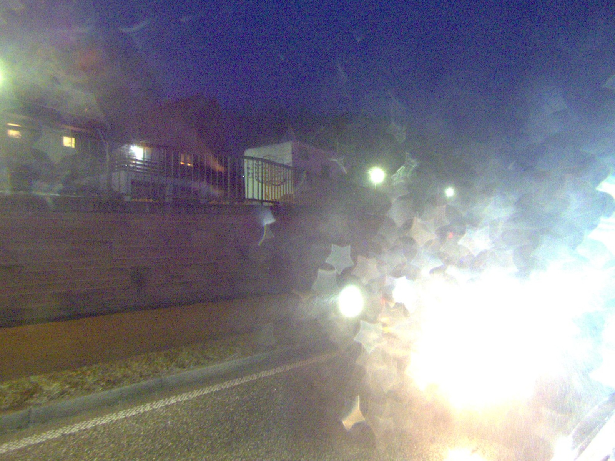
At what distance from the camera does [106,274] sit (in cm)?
599

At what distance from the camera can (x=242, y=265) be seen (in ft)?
25.2

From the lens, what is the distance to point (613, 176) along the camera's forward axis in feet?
184

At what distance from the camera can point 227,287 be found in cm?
745

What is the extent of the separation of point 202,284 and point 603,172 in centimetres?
6667

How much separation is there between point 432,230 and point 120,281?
4.89 meters

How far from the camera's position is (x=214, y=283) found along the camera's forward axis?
23.8 feet

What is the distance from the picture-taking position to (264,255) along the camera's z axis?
8030mm

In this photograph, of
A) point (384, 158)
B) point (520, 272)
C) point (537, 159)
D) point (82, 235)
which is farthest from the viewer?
point (384, 158)

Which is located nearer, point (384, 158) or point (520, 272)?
point (520, 272)

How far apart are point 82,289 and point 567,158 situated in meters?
27.8

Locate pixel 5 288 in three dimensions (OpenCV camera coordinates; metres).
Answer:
(-4.19, 0.78, 5.13)

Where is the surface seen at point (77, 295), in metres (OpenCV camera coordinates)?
(-3.52, 0.95, 5.70)

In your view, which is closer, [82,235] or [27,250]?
[27,250]

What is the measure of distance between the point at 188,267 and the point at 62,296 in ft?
6.70

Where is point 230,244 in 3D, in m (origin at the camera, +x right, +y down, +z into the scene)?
(-1.54, 0.28, 7.50)

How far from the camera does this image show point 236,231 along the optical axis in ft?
25.0

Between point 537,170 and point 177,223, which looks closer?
point 177,223

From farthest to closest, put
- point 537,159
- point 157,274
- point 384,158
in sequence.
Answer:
1. point 384,158
2. point 537,159
3. point 157,274

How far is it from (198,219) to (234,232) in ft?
2.62

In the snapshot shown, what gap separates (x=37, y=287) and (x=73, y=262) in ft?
1.85

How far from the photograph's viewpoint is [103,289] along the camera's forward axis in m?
5.97

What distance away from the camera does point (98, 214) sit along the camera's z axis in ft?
19.5
